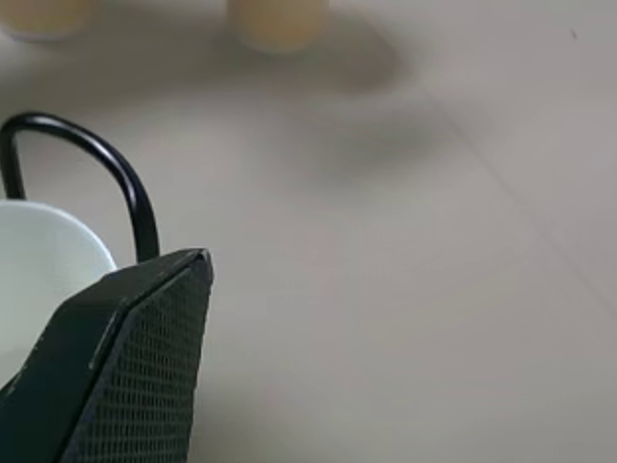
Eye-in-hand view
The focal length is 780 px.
From the lens, the spot at [107, 282] is about 88 millimeters away.
Along the camera's viewing axis, the spot at [554, 81] is 491 millimeters out.
Of the spot at [119, 420] and the spot at [20, 44], the more remote from the camera is the spot at [20, 44].
From the look of it, the spot at [393, 203] is 408 millimeters from the camera.
Weighing the spot at [418, 343] against the spot at [560, 79] for camera distance, the nearer is the spot at [418, 343].
The spot at [554, 81] and the spot at [20, 44] are 320 millimeters apart.
